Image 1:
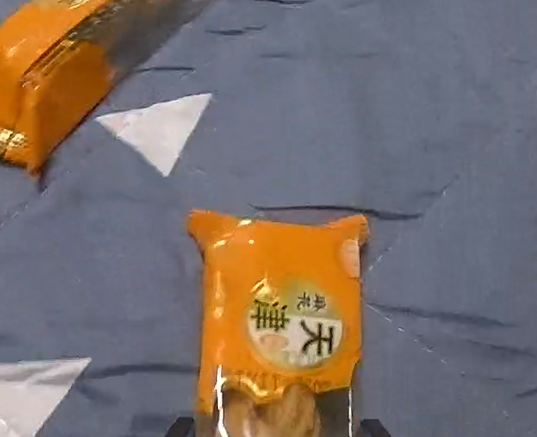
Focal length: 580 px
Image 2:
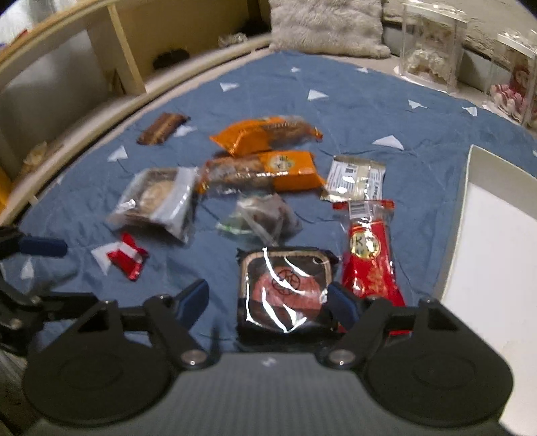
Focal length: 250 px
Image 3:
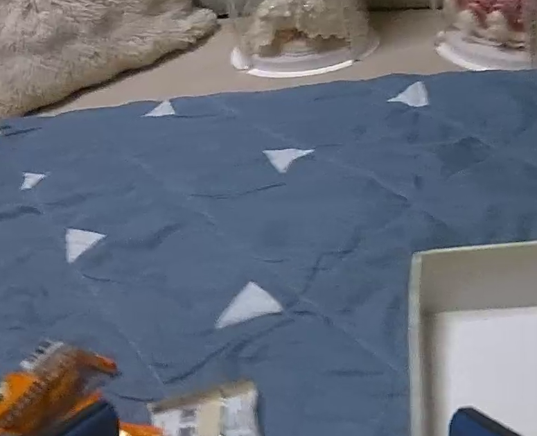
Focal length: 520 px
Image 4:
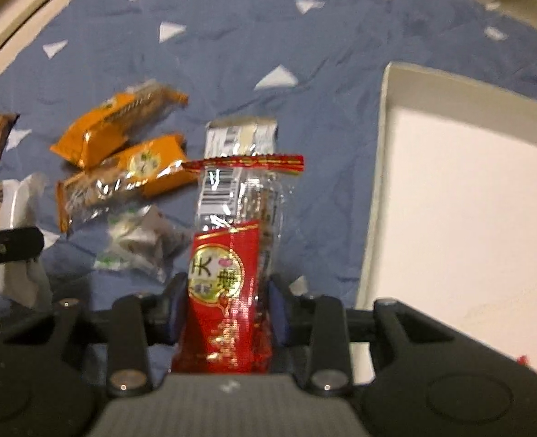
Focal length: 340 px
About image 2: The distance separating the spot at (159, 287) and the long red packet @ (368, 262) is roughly 0.17 meters.
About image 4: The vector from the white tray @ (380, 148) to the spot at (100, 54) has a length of 0.36 meters.
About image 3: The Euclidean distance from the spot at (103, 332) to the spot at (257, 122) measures 0.25 meters.
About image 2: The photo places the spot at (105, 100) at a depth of 0.56 meters.
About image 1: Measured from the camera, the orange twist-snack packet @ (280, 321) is 0.15 meters away.
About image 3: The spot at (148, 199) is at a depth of 0.44 meters.
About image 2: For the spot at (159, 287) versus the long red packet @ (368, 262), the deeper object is the spot at (159, 287).
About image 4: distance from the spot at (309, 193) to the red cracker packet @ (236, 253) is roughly 0.16 meters
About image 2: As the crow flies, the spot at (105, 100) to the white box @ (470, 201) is 0.88 meters.
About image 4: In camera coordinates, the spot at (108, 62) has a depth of 0.35 meters.
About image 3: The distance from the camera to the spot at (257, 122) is 0.50 meters.
